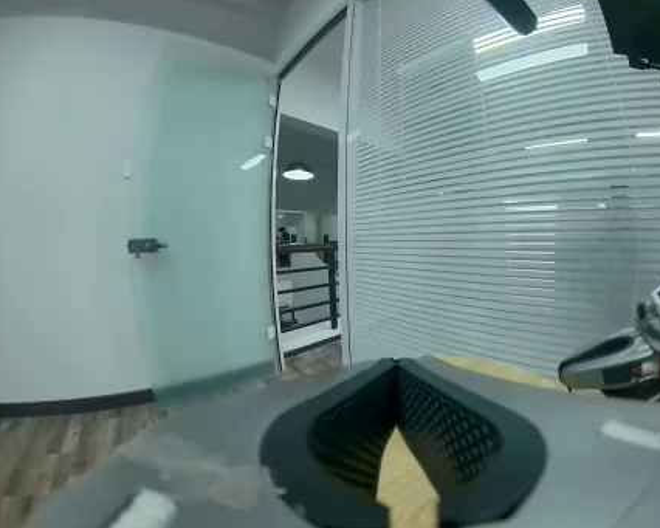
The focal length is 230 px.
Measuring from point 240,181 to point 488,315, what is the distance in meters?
1.58

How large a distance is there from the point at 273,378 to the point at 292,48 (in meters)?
2.40

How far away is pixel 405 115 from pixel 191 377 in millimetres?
1849

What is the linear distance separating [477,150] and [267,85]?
170.8 centimetres

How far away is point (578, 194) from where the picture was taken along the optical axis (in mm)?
313

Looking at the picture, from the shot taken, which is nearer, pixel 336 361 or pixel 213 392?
pixel 213 392

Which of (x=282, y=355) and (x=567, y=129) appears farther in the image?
(x=282, y=355)

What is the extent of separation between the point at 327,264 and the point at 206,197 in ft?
4.08

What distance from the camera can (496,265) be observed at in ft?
1.65

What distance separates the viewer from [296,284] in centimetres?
221.3

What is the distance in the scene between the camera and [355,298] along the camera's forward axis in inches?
36.66

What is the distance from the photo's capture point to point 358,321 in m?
0.93

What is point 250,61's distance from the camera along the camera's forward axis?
1409mm

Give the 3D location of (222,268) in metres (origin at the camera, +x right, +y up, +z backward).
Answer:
(-0.696, -0.038, -1.514)

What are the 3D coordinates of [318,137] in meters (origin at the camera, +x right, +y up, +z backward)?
(-0.167, 1.322, -2.268)

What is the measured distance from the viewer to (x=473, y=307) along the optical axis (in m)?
0.56

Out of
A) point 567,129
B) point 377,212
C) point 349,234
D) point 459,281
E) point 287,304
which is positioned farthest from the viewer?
point 287,304

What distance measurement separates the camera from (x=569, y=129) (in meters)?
0.30

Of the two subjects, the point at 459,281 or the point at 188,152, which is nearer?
the point at 459,281

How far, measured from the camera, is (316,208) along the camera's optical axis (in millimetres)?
2939

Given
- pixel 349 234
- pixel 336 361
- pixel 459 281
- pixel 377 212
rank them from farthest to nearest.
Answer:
pixel 336 361 → pixel 349 234 → pixel 377 212 → pixel 459 281

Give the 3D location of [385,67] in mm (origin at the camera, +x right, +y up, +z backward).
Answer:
(178, 771, -711)

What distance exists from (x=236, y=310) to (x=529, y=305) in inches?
63.17
